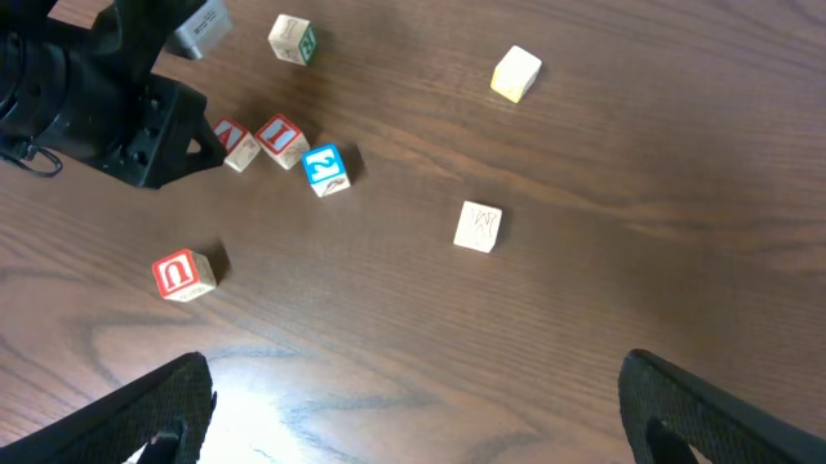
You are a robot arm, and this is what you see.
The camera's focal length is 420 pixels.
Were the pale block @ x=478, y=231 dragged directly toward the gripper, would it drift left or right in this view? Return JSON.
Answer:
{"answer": "left"}
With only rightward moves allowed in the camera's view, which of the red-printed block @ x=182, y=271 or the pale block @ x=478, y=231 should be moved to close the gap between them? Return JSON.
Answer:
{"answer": "the red-printed block"}
